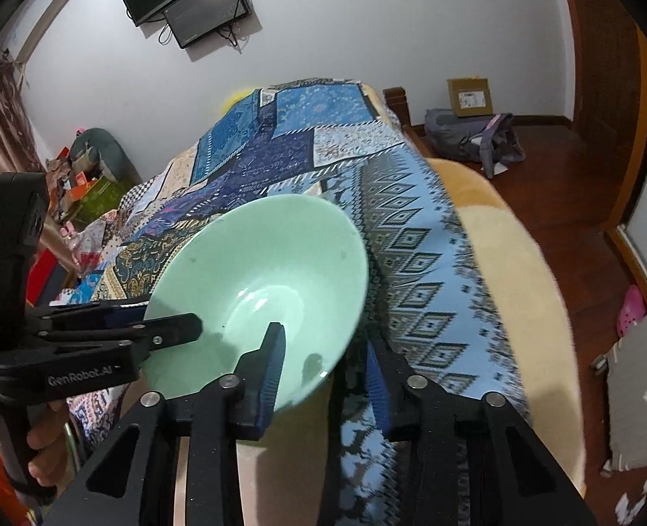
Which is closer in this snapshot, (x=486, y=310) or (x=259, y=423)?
(x=259, y=423)

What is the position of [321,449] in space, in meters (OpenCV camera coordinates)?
(-0.001, 0.089, 0.104)

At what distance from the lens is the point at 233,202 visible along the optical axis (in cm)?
35.5

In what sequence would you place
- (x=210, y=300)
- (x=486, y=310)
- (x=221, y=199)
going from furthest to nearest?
(x=221, y=199) > (x=210, y=300) > (x=486, y=310)

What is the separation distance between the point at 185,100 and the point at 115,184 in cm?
70.5

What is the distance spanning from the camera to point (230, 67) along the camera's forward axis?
3.399 ft

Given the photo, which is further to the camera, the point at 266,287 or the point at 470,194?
the point at 266,287

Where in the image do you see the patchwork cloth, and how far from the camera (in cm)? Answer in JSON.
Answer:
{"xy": [413, 249], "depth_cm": 13.3}

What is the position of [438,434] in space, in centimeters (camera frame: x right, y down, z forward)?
(3.0, 4.4, 5.4)

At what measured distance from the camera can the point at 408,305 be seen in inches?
4.83

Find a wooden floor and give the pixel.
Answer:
[563, 176]

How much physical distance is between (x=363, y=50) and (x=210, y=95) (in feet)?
2.738

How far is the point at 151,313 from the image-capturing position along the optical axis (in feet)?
0.494

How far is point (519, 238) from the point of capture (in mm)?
124

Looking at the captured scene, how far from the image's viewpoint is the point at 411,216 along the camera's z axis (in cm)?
14.3

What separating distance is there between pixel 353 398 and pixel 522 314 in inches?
3.54

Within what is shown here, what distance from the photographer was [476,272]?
0.108 m

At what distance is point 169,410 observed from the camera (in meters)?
0.064

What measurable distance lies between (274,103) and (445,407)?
0.619m

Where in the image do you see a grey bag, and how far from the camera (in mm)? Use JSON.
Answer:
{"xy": [469, 133], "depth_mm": 972}

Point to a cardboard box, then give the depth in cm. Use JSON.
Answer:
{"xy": [469, 96], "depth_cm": 89.3}
